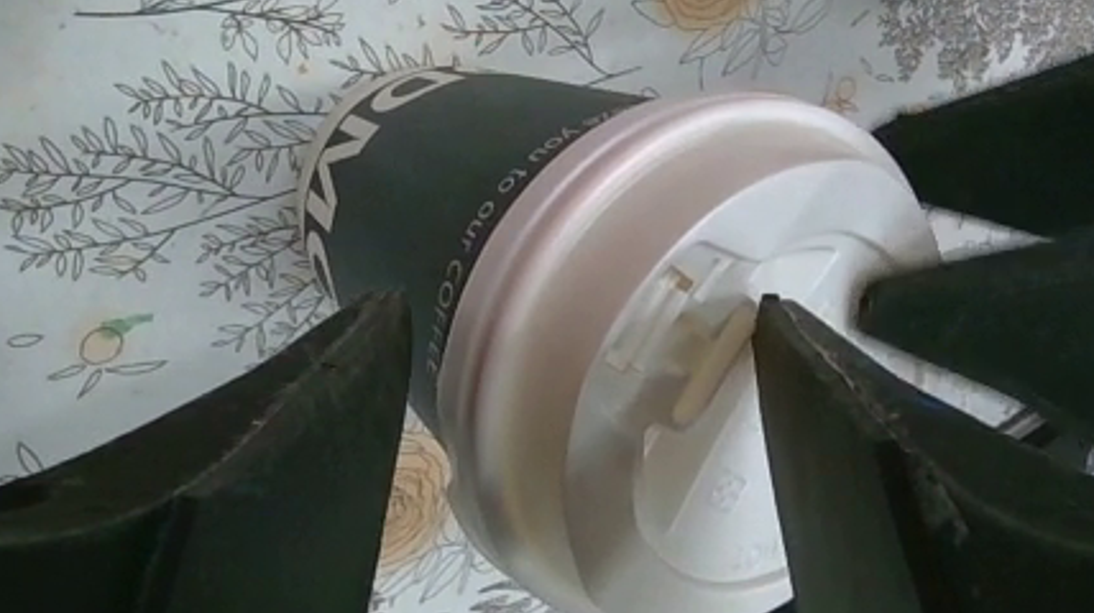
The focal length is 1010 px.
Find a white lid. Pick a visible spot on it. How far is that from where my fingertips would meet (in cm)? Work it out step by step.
Where the fingertips would meet: pixel (581, 319), depth ~ 14.9 cm
White lid: pixel (601, 394), depth ~ 13.1 cm
Forward = object depth - fingertip depth = 13.1 - 14.9 = -1.8 cm
Right of the fingertips ~ 0.3 cm
Down from the fingertips ~ 0.8 cm
Straight-line distance = sqrt(forward**2 + right**2 + down**2) = sqrt((-1.8)**2 + 0.3**2 + 0.8**2) = 2.0 cm
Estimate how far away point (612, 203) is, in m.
0.134
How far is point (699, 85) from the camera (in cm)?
28.8
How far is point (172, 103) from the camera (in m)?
0.204
